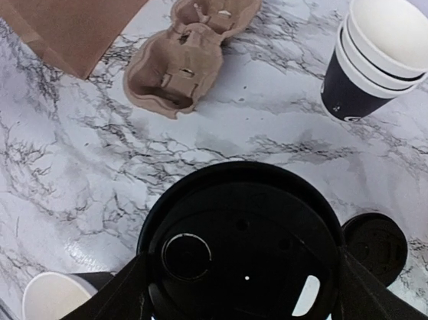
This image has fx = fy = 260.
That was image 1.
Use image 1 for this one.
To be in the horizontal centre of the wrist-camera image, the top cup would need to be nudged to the left.
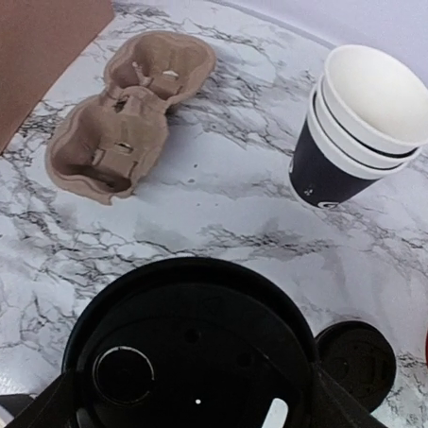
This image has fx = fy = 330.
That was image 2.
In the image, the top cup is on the right.
